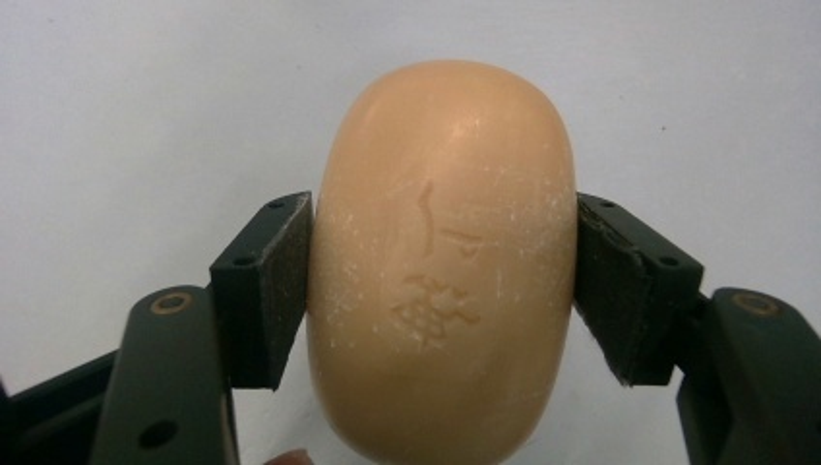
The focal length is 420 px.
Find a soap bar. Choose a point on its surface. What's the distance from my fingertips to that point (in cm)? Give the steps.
Where the fingertips would meet: at (429, 214), depth ≈ 10.8 cm
Soap bar: at (442, 241), depth ≈ 8.1 cm
Forward = object depth - fingertip depth = 8.1 - 10.8 = -2.7 cm
Right of the fingertips ≈ 0.1 cm
Down from the fingertips ≈ 0.6 cm
Distance = sqrt(forward^2 + right^2 + down^2) = sqrt((-2.7)^2 + 0.1^2 + 0.6^2) = 2.8 cm
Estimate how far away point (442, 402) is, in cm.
8.3
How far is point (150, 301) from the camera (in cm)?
7.4
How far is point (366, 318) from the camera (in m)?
0.08
